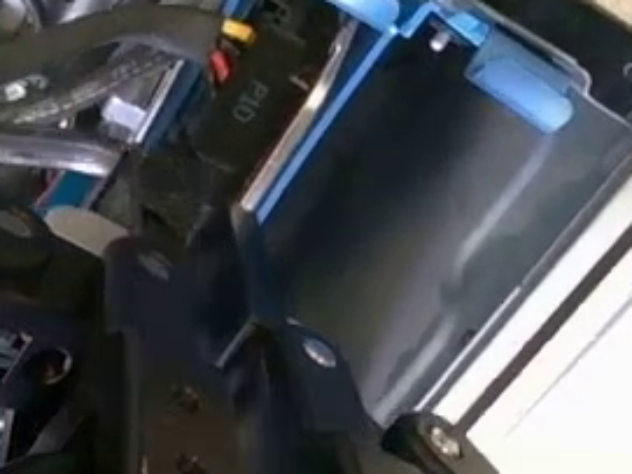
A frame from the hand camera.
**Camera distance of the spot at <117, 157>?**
Looks like 6.0 inches.

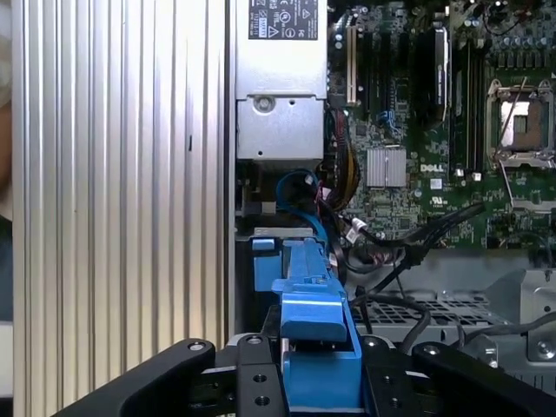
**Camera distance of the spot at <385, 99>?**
Looks like 15.1 inches.

